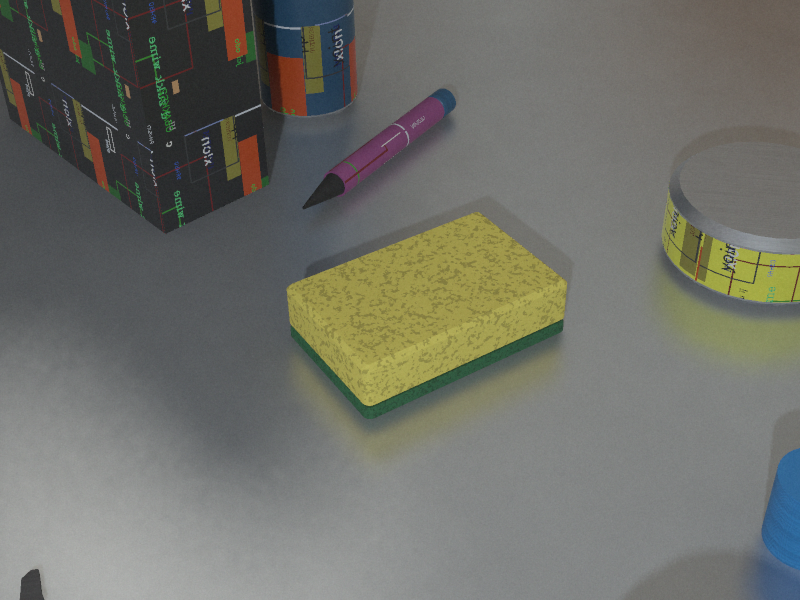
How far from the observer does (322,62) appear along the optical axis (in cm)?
60.3

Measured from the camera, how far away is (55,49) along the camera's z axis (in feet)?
1.788

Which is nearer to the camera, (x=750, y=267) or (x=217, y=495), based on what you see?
(x=217, y=495)

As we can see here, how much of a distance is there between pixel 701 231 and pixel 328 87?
0.223 m

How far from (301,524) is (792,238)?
0.757ft

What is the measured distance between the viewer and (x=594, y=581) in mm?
384

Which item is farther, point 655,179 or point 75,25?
point 655,179

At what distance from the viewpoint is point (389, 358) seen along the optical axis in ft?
1.422

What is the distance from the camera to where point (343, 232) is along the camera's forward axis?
0.544 meters

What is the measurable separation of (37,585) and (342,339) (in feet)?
0.454

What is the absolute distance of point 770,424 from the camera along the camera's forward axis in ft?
1.444

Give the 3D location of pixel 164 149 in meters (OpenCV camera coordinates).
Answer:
(-0.106, -0.067, 0.521)

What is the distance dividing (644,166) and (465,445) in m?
0.217

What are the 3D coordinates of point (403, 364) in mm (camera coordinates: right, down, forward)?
(1, 24, 438)

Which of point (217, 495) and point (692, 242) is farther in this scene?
point (692, 242)

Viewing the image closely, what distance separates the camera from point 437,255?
1.583 feet

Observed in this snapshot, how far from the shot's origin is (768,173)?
0.513 m

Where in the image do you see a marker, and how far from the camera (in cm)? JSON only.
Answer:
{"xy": [383, 147], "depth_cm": 58.0}
